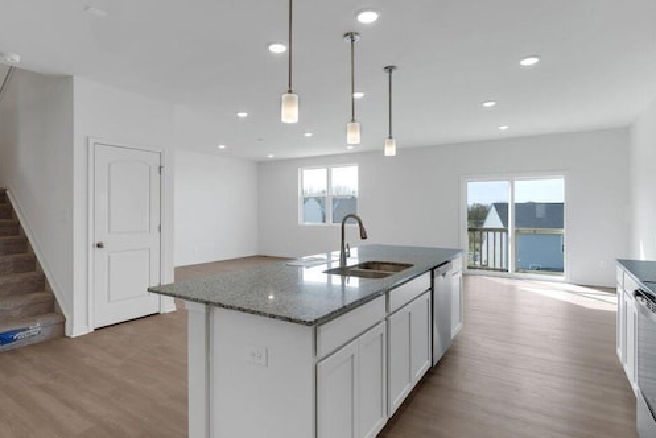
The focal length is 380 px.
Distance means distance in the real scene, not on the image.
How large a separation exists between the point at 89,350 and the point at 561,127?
7081 mm

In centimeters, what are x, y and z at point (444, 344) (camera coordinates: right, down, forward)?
(98, 107, 332)

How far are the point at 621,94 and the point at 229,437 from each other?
5289 millimetres

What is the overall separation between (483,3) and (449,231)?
5.62m

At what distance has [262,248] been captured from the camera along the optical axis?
1007 centimetres

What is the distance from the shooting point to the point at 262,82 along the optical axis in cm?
388

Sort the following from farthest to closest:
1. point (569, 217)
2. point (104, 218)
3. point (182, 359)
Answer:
point (569, 217) → point (104, 218) → point (182, 359)

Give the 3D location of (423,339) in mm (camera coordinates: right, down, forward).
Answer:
(695, 890, 2872)

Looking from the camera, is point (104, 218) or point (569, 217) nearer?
point (104, 218)

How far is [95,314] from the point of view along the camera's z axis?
3.92 meters

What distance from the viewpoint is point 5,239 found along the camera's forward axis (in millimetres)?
4175

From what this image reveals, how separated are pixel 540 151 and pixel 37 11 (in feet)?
23.7

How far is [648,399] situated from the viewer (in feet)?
6.47

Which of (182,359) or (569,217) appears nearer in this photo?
(182,359)

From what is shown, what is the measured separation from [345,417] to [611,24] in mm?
3212

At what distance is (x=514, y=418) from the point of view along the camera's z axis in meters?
2.51

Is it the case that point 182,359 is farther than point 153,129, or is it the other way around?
point 153,129

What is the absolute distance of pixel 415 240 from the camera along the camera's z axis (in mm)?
8056

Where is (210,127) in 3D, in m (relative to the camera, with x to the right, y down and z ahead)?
(-1.90, -1.48, 5.92)

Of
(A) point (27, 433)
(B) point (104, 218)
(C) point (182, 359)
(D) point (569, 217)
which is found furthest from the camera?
(D) point (569, 217)

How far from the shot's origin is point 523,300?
555 centimetres

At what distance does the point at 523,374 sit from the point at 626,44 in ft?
9.17

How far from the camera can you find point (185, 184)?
26.2 ft
